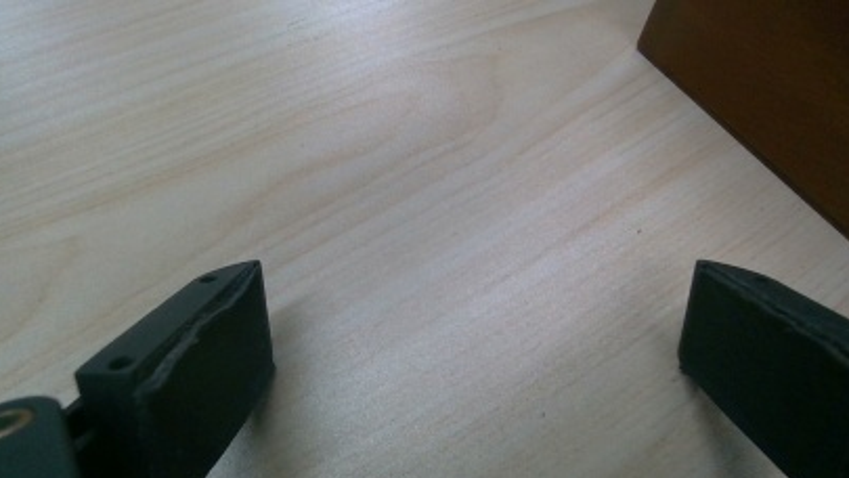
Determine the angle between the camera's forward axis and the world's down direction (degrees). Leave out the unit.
29
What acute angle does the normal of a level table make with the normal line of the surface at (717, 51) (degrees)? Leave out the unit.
89
